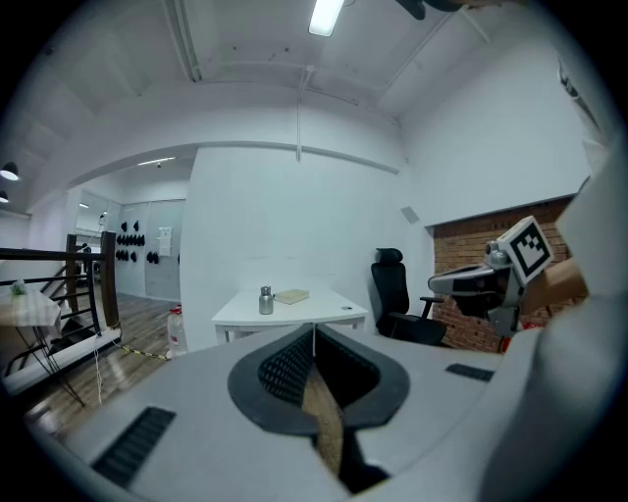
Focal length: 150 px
If I'm looking through this camera, how far away is the spot at pixel (363, 265)? -> 1.47 metres, roughly.
Length of the straight line joining the spot at pixel (183, 216) and the spot at pixel (363, 265)? -> ~1.81 metres
Work out how far the spot at pixel (335, 242) is from the camera's viewpoint. -> Close to 1.41 metres.
